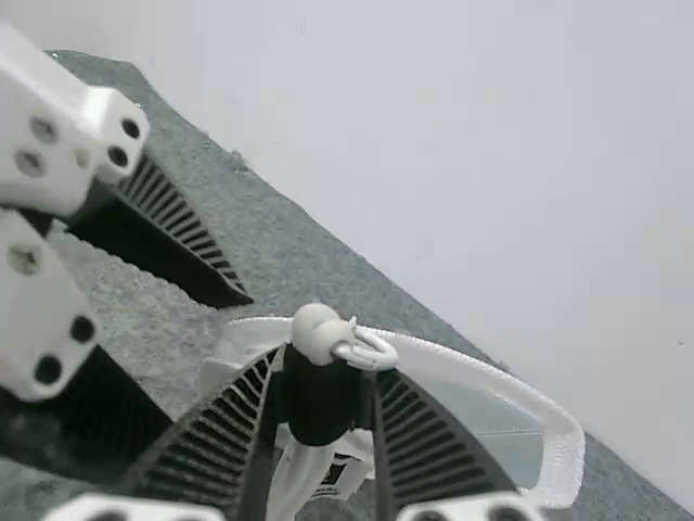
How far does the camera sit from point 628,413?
44.2 centimetres

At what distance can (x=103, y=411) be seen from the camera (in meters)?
0.124

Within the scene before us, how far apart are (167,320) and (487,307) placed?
0.984 feet

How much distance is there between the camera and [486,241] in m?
0.481

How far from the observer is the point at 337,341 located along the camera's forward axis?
123 millimetres

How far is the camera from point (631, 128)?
39.7 centimetres

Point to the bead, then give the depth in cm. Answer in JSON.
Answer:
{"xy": [317, 327], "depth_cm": 12.5}

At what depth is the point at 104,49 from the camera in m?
0.697

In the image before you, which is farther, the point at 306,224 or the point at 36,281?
the point at 306,224

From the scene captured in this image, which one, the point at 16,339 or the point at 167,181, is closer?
the point at 16,339

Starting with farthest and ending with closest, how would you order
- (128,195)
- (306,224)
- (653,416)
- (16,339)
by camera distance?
(306,224), (653,416), (128,195), (16,339)

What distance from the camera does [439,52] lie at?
46.7 cm

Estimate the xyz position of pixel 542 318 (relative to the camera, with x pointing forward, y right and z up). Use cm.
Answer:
(46.5, 17.6, -5.4)

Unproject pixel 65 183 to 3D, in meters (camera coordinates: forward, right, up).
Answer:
(0.109, -0.065, 0.017)

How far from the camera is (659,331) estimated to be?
414 mm

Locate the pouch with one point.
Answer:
(488, 407)

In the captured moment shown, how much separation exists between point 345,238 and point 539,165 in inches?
8.70

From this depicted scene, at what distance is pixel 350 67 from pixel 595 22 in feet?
0.765

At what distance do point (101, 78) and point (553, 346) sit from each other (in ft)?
2.089
